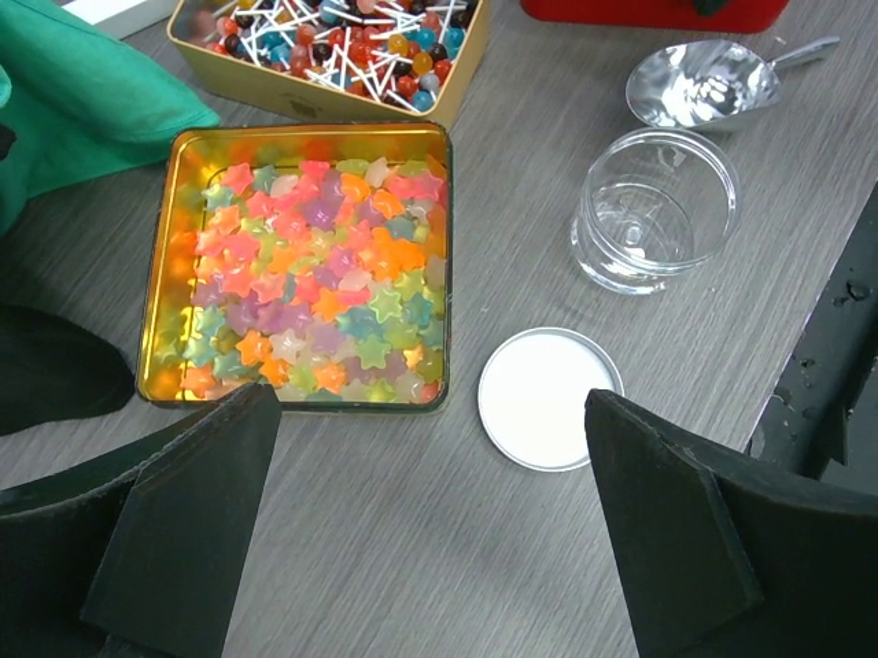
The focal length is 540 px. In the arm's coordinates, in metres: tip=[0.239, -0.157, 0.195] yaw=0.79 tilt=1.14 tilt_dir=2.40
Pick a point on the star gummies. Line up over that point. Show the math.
Star gummies: at (323, 274)
Spot straight below the gripper: (459, 440)
Gap right in the picture ≈ -0.084 m
Gap up in the picture ≈ 0.102 m
Picture right, in the arm's axes = (cos(yaw), sin(yaw)) = (cos(0.79), sin(0.79)) = (0.704, 0.710)
Picture up, in the arm's axes = (-sin(yaw), cos(yaw)) = (-0.710, 0.704)
Move = gap right × picture right + gap up × picture up = -0.084 × (0.704, 0.710) + 0.102 × (-0.710, 0.704) = (-0.132, 0.012) m
Goal = tip + move = (0.239, -0.157) + (-0.132, 0.012) = (0.107, -0.145) m
Distance to move = √((-0.132)² + 0.012²) = 0.133 m
Lined up before the move (within 0.02 m)? 0.133 ≥ 0.02, so no
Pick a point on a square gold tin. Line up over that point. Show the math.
Square gold tin: at (168, 247)
Spot straight below the gripper: (459, 440)
Gap right in the picture ≈ -0.172 m
Gap up in the picture ≈ 0.113 m
Picture right, in the arm's axes = (cos(yaw), sin(yaw)) = (cos(0.79), sin(0.79)) = (0.704, 0.710)
Picture up, in the arm's axes = (-sin(yaw), cos(yaw)) = (-0.710, 0.704)
Move = gap right × picture right + gap up × picture up = -0.172 × (0.704, 0.710) + 0.113 × (-0.710, 0.704) = (-0.201, -0.043) m
Goal = tip + move = (0.239, -0.157) + (-0.201, -0.043) = (0.038, -0.200) m
Distance to move = √((-0.201)² + (-0.043)²) = 0.206 m
Lined up before the move (within 0.02 m)? 0.206 ≥ 0.02, so no
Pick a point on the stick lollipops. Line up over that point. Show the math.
Stick lollipops: at (350, 28)
Spot straight below the gripper: (459, 440)
Gap right in the picture ≈ -0.072 m
Gap up in the picture ≈ 0.284 m
Picture right, in the arm's axes = (cos(yaw), sin(yaw)) = (cos(0.79), sin(0.79)) = (0.704, 0.710)
Picture up, in the arm's axes = (-sin(yaw), cos(yaw)) = (-0.710, 0.704)
Move = gap right × picture right + gap up × picture up = -0.072 × (0.704, 0.710) + 0.284 × (-0.710, 0.704) = (-0.252, 0.149) m
Goal = tip + move = (0.239, -0.157) + (-0.252, 0.149) = (-0.013, -0.008) m
Distance to move = √((-0.252)² + 0.149²) = 0.293 m
Lined up before the move (within 0.02 m)? 0.293 ≥ 0.02, so no
